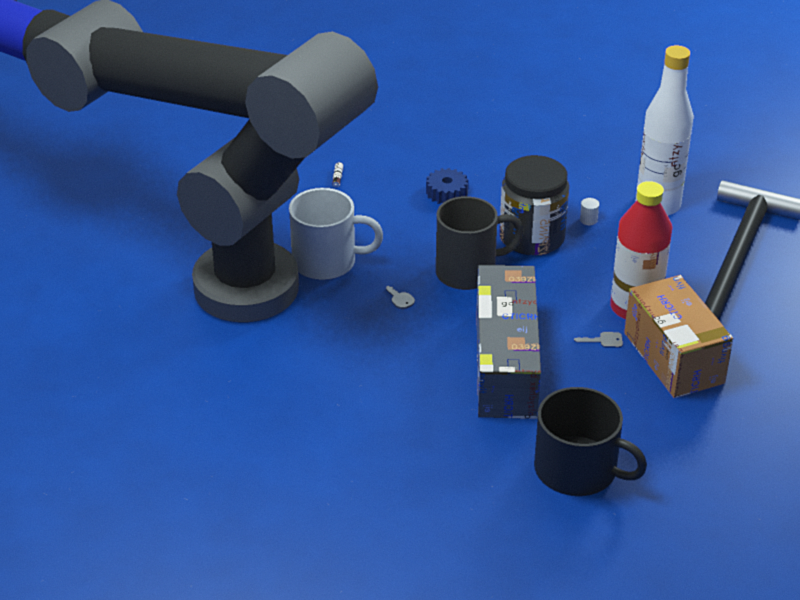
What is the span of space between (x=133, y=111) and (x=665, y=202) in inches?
30.26

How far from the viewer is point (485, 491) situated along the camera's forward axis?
1737 mm

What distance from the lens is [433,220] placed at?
2.106 metres

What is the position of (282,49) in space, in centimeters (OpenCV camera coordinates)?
(-17.8, -37.9, 243.2)

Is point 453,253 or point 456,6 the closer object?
point 453,253

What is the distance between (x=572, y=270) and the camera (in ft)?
6.651

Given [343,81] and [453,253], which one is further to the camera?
[453,253]

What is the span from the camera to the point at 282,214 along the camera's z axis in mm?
2116

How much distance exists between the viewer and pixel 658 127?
2.031m

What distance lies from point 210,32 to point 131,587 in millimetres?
1092

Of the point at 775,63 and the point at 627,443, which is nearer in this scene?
the point at 627,443

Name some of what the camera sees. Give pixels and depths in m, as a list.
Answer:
- bottle (668, 131): 2.029 m

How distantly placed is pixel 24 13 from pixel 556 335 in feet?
2.476

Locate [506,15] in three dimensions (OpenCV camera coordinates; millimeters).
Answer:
(166, -444, 2511)

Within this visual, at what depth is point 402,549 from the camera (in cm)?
167.4

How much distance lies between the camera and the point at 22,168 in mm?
2195

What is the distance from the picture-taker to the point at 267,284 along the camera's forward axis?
1.950m

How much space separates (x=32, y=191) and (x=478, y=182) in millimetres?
598
